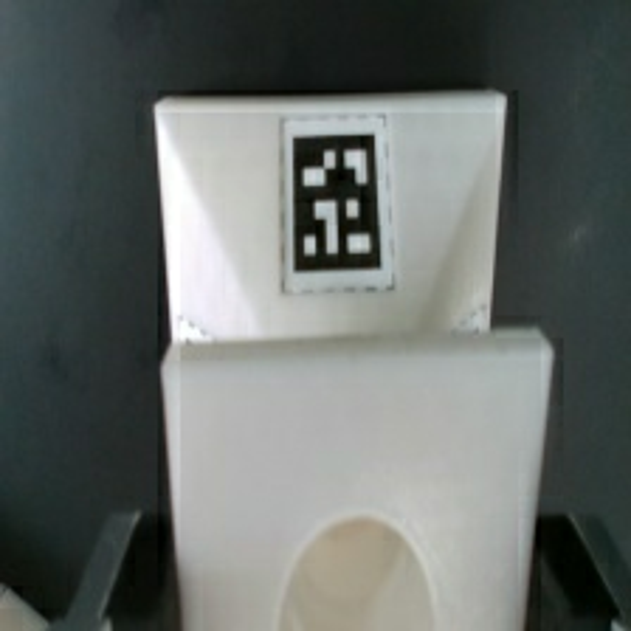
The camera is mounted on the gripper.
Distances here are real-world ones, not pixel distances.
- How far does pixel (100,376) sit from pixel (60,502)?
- That's roughly 2.9 centimeters.
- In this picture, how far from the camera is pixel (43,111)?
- Around 11.8 centimeters.
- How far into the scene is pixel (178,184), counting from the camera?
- About 9.1 centimeters.
